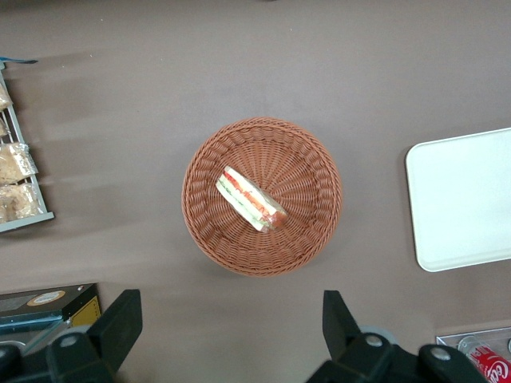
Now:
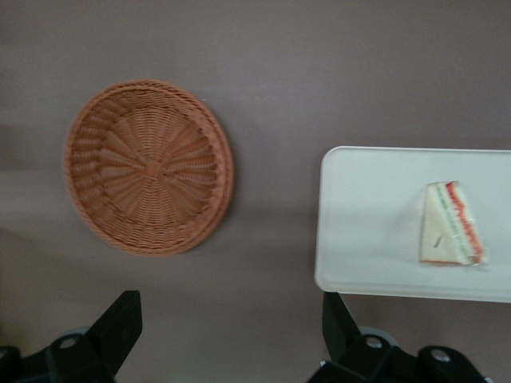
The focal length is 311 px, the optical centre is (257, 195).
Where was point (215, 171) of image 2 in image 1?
[317, 186]
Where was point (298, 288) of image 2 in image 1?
[403, 275]
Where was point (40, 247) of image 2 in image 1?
[155, 293]
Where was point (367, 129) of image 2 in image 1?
[436, 125]
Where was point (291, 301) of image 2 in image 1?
[399, 288]
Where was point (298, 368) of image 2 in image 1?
[416, 349]
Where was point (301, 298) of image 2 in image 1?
[407, 284]
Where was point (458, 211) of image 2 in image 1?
out of view
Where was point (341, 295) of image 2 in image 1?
[441, 273]
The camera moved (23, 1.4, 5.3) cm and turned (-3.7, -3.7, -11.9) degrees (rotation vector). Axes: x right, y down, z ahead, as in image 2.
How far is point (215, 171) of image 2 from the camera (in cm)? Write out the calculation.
Match in image 1: (317, 186)
Lens distortion: small
With the camera's turn undone = (317, 186) rotated by (3.7, 3.7, 11.9) degrees = (341, 181)
Disparity in x = 341 - 215 = 126 px
Pixels from centre = 341 - 257 = 84 px
Depth = (focal length * move right - pixels from centre * move ahead) / disparity = (311 * 23 - 84 * 5.3) / 126 = (7153 - 445.2) / 126 = 6707.8 / 126 = 53.2 cm
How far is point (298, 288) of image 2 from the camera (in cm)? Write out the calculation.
Match in image 1: (403, 275)
Lens distortion: small
With the camera's turn undone = (403, 275) rotated by (3.7, 3.7, 11.9) degrees = (407, 287)
Disparity in x = 407 - 298 = 109 px
Pixels from centre = 407 - 257 = 150 px
Depth = (focal length * move right - pixels from centre * move ahead) / disparity = (311 * 23 - 150 * 5.3) / 109 = (7153 - 795) / 109 = 6358 / 109 = 58.3 cm
